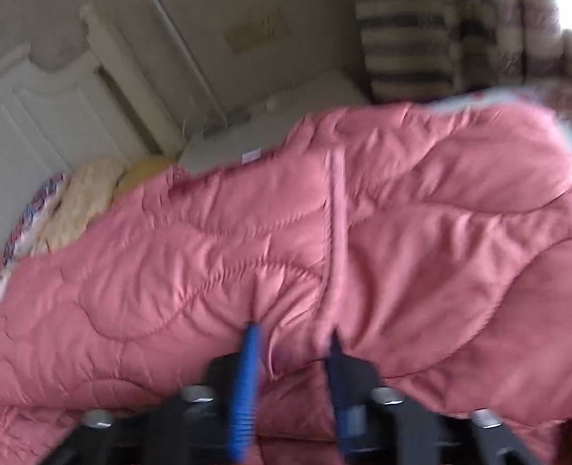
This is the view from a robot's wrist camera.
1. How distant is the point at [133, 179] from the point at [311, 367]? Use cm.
99.2
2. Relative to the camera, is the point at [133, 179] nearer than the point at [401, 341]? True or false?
false
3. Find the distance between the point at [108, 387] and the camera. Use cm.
13.6
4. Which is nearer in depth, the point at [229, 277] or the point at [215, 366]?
point at [215, 366]
